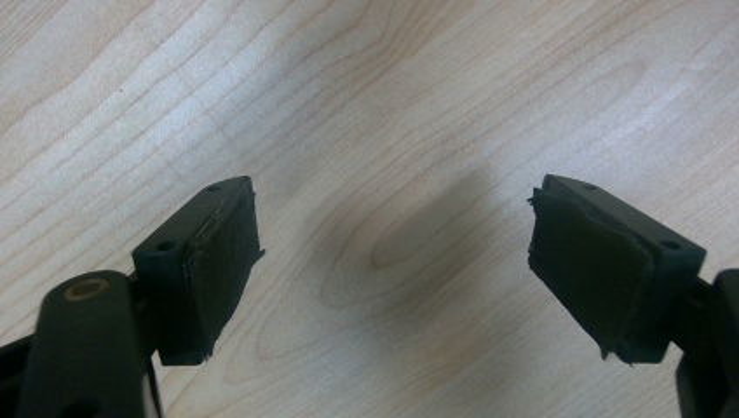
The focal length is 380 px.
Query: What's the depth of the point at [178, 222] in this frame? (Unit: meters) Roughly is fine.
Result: Somewhere near 0.08 meters.
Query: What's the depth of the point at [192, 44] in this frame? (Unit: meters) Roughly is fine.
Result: Somewhere near 0.12 meters.
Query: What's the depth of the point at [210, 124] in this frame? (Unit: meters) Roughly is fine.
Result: Somewhere near 0.12 meters.
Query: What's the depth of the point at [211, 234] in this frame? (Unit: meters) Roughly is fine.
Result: Somewhere near 0.08 meters.
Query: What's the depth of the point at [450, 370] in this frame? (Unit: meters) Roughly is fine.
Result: Somewhere near 0.13 meters.
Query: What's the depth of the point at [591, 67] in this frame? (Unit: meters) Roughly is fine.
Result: Somewhere near 0.12 meters.
